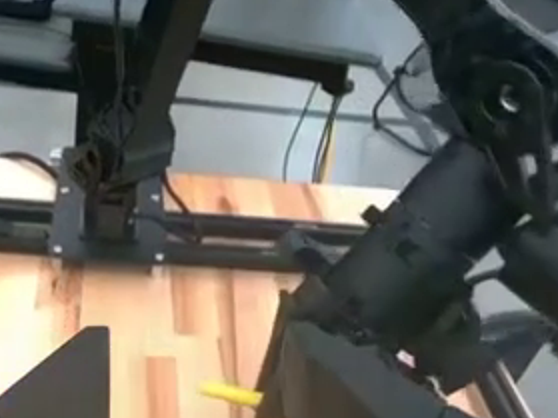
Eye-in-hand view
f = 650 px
Estimate the distance between the camera and the spot at [309, 407]. [metres] Tell me briefly.
=> Close to 0.093 meters.
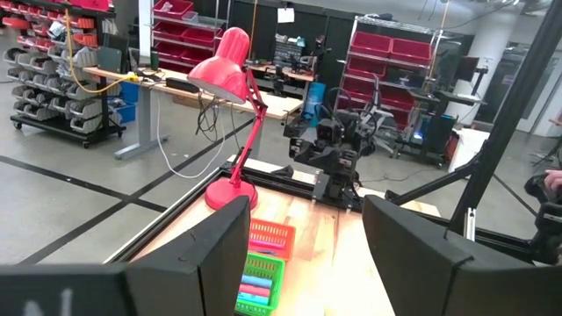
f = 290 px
Estimate the distance between the camera and the spot at [363, 41]. [metres] Tell me briefly.
=> Close to 4.054 meters.
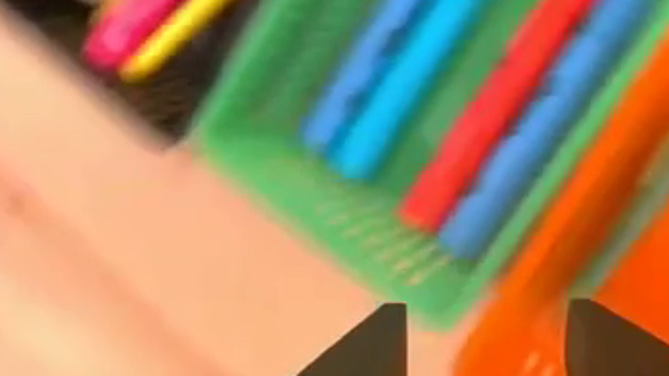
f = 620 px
Estimate the distance between the camera and the spot at [351, 373]. [metres] Tell me briefly.
=> Close to 0.075 meters.
